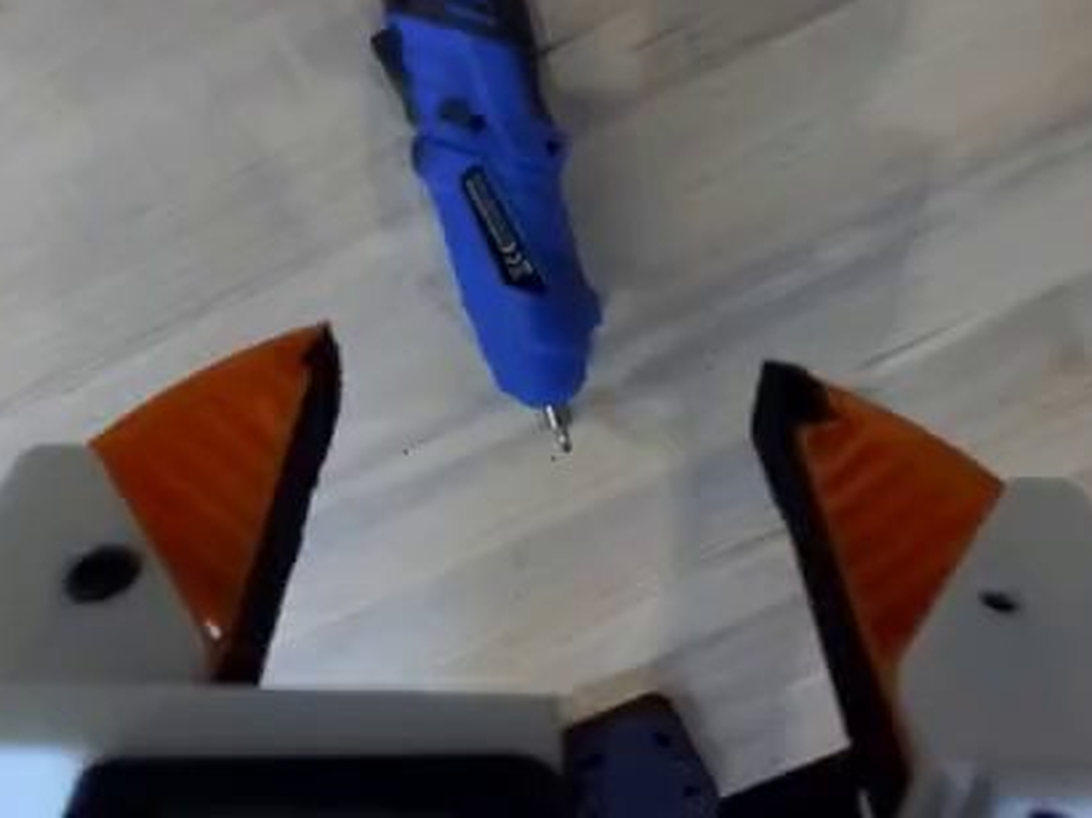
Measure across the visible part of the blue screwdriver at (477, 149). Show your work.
Actual span ≈ 5.1 cm
Edges: (416, 170), (552, 124)
Span in pixels = √((552 − 416)² + (170 − 124)²) = 144 px
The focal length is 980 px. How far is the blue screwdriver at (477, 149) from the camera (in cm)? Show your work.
Distance from the camera = focal length × actual span / span in pixels = 980 × 5.1 / 144 = 34.7 cm
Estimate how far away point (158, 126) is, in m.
0.376
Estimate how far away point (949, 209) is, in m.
0.389
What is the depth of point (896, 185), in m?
0.386
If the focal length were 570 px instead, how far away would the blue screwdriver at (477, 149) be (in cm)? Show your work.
Distance from the camera = focal length × actual span / span in pixels = 570 × 5.1 / 144 = 20.2 cm
